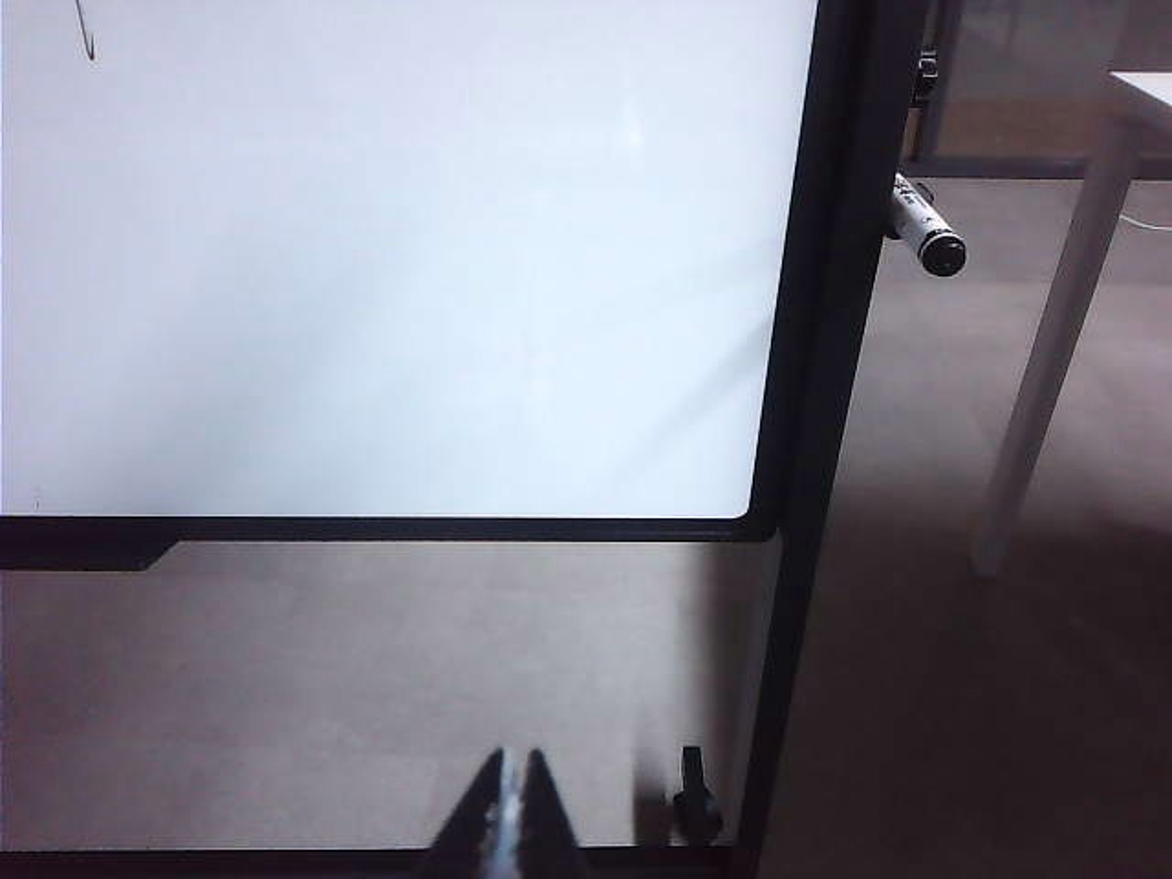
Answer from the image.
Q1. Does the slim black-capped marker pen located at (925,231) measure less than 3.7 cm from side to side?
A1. yes

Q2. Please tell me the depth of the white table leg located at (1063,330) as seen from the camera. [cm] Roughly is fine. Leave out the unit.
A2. 117

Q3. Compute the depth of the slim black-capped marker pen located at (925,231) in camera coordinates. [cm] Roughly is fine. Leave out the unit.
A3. 32

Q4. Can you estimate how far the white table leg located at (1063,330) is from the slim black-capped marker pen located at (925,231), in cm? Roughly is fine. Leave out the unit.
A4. 100

